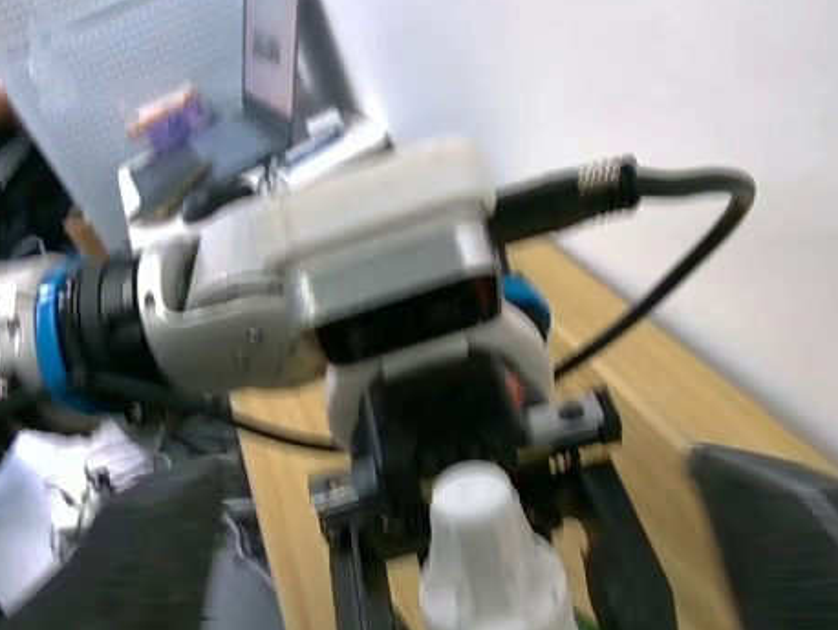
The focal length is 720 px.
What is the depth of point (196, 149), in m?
0.997
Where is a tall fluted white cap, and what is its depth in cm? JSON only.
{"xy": [494, 592], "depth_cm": 10.9}
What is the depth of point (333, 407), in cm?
18.4
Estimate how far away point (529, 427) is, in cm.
17.5
